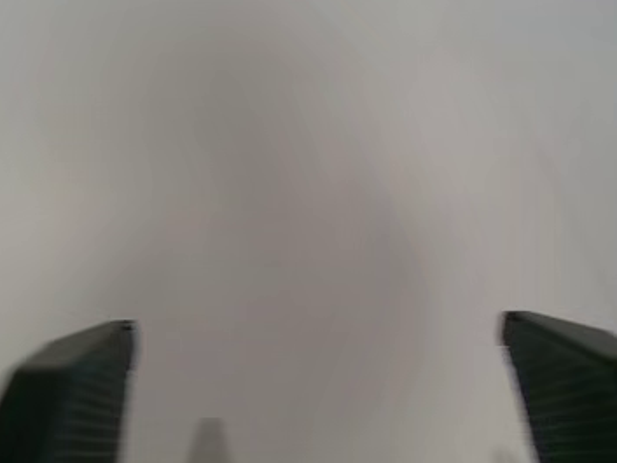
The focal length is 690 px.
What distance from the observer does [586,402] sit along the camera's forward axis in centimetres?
7.9

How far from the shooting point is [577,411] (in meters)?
0.082

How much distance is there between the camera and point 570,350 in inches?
3.30

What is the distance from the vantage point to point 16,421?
6.6 cm

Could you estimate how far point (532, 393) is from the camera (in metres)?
0.095

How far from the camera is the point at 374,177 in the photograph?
0.170 meters
